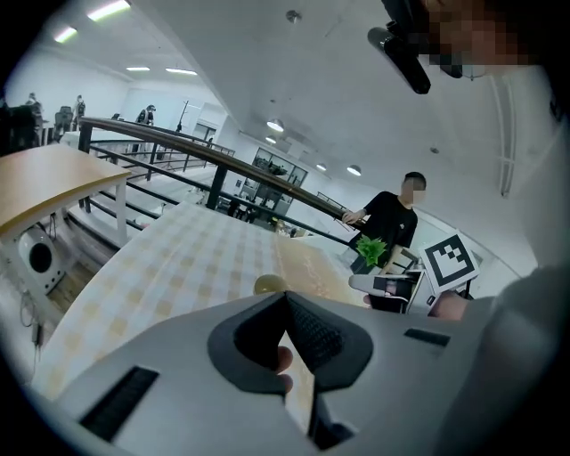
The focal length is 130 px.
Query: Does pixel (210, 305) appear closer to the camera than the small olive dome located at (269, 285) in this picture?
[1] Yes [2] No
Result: 1
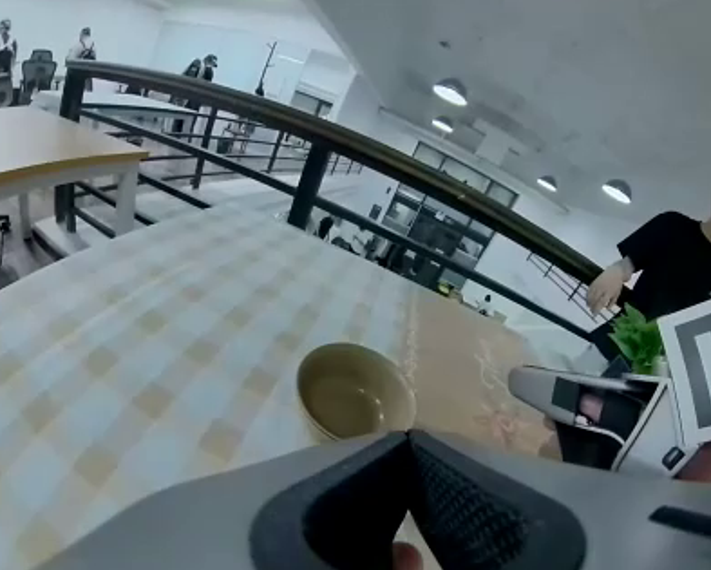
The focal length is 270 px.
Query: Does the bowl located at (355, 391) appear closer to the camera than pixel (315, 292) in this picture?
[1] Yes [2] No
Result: 1
